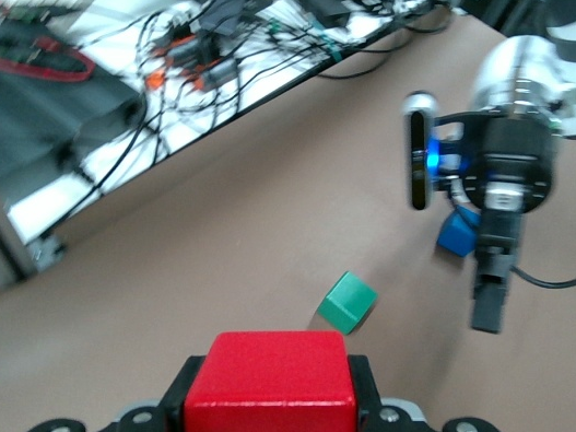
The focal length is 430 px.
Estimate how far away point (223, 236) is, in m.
0.586
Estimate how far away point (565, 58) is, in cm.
41.0
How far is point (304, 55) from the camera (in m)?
0.892
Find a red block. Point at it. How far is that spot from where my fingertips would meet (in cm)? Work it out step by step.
Where the fingertips would meet: pixel (276, 378), depth ≈ 16.4 cm
Red block: pixel (271, 410), depth ≈ 10.9 cm
Ahead = object depth - fingertip depth = 10.9 - 16.4 = -5.5 cm
Right of the fingertips ≈ 0.2 cm
Down from the fingertips ≈ -1.2 cm
Distance = sqrt(ahead^2 + right^2 + down^2) = sqrt((-5.5)^2 + 0.2^2 + (-1.2)^2) = 5.6 cm
